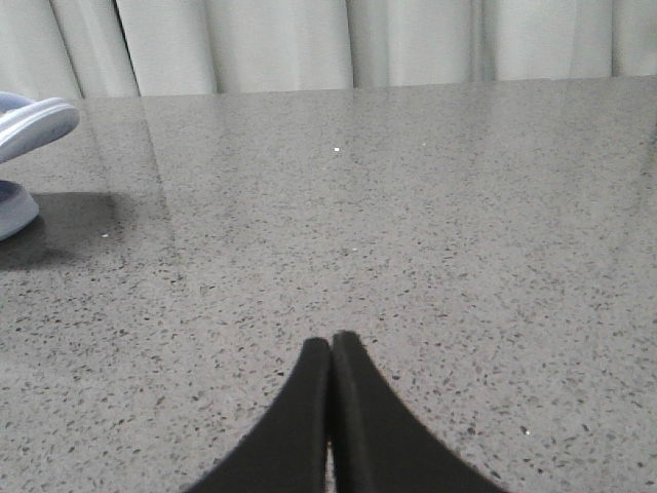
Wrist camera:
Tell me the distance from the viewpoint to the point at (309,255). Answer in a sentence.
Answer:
The point at (309,255) lies at roughly 11.0 in from the camera.
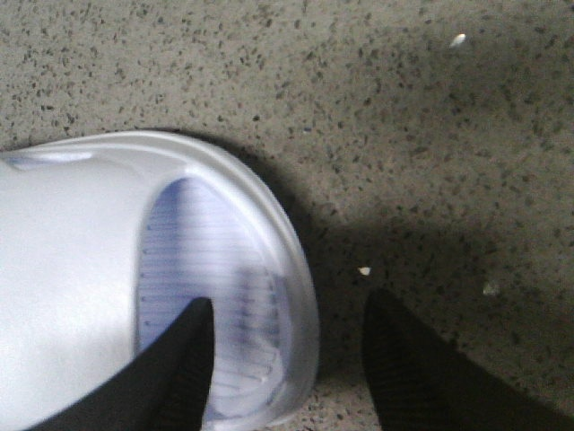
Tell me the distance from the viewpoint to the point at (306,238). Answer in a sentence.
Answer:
The point at (306,238) lies at roughly 6.0 in from the camera.
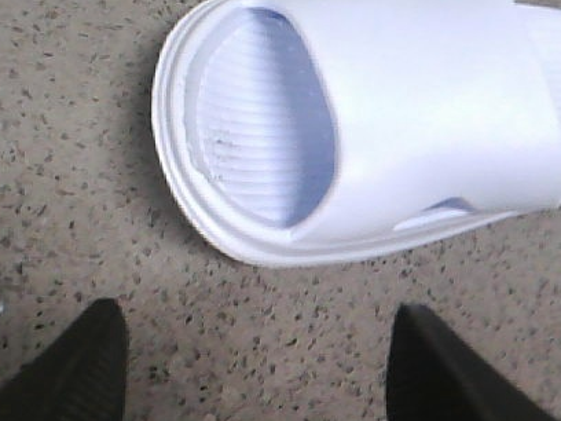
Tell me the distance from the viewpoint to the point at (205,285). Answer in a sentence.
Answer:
The point at (205,285) lies at roughly 8.3 in from the camera.
